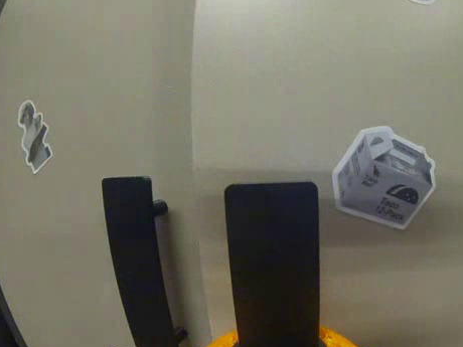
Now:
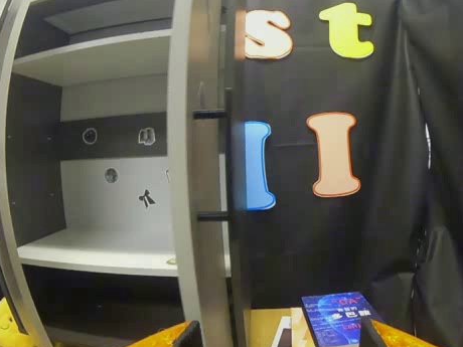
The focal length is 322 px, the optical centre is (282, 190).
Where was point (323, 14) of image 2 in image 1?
out of view
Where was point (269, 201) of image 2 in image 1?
out of view
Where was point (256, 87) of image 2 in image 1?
hidden
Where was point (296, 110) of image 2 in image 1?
out of view
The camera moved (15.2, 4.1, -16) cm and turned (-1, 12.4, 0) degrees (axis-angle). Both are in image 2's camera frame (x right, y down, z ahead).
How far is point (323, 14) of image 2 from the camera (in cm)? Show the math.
In image 1: out of view, so can't triangulate
Depth ≈ 44.4 cm
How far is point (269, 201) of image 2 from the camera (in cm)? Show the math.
In image 1: out of view, so can't triangulate
Depth ≈ 44.6 cm
